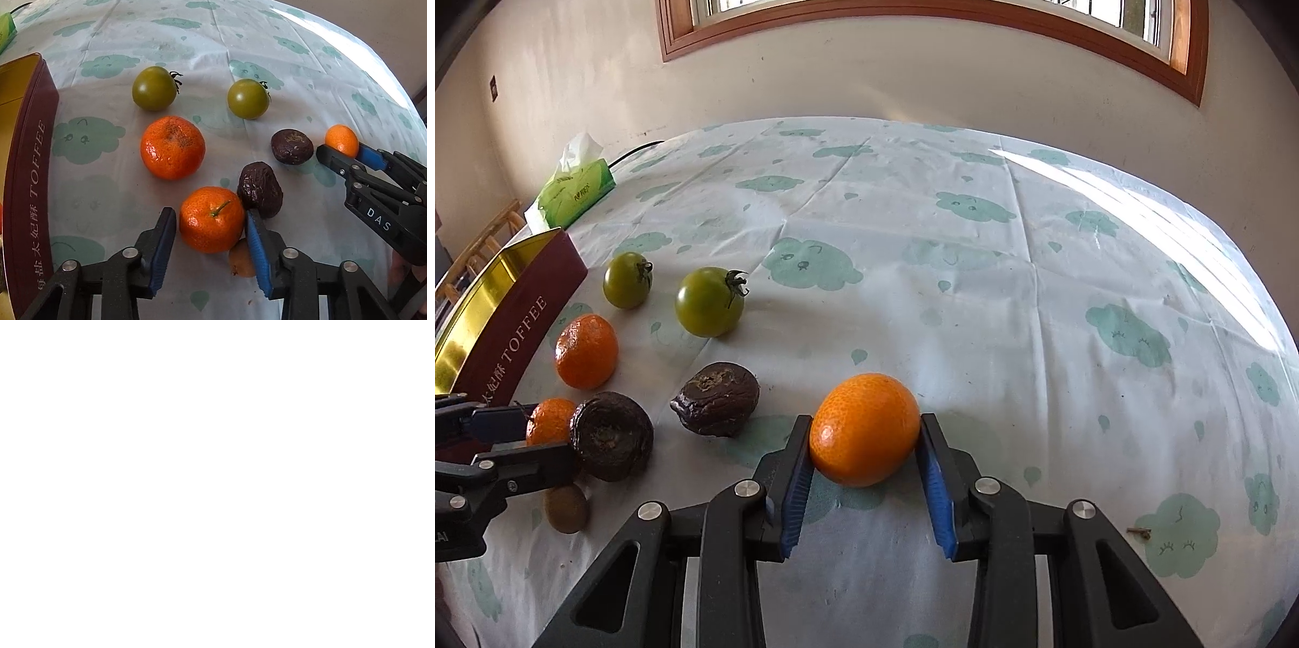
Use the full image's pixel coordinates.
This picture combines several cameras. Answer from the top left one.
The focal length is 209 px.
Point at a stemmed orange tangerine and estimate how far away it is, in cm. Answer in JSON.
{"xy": [212, 219], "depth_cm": 10.5}
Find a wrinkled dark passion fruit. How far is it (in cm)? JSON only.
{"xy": [259, 189], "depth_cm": 12.4}
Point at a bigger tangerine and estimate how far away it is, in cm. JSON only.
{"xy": [172, 147], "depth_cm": 12.2}
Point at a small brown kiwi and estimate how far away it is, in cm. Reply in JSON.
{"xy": [241, 258], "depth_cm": 11.0}
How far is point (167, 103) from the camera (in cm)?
15.9
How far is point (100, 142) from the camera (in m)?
0.146
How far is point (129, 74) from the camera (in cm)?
18.5
